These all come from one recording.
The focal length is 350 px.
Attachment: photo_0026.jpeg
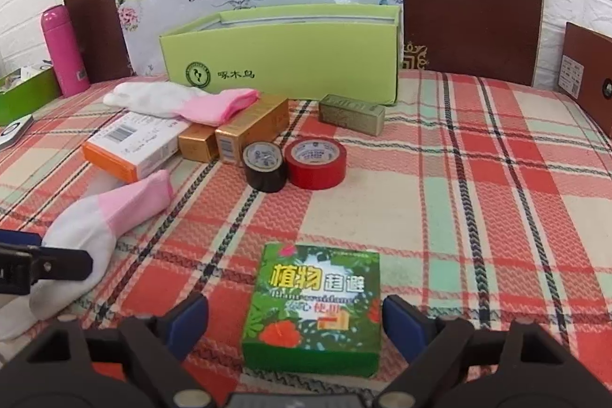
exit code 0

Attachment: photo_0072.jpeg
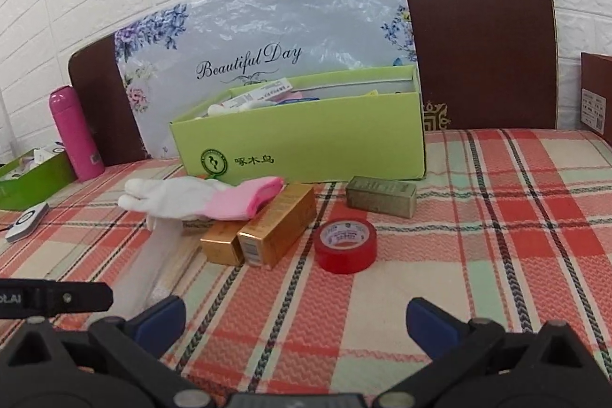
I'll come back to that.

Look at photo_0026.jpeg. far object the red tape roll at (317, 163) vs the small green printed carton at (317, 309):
The red tape roll.
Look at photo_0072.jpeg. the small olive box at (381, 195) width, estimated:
3.0 centimetres.
